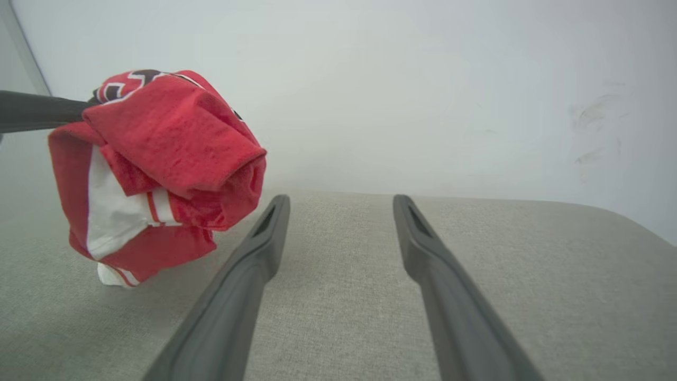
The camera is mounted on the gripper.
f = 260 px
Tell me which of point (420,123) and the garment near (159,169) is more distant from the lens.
Point (420,123)
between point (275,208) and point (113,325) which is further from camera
Point (113,325)
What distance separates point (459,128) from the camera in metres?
0.539 m
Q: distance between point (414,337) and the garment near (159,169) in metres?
0.219 m
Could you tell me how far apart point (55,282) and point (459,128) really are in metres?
0.681 m
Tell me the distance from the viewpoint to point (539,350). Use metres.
0.190 m
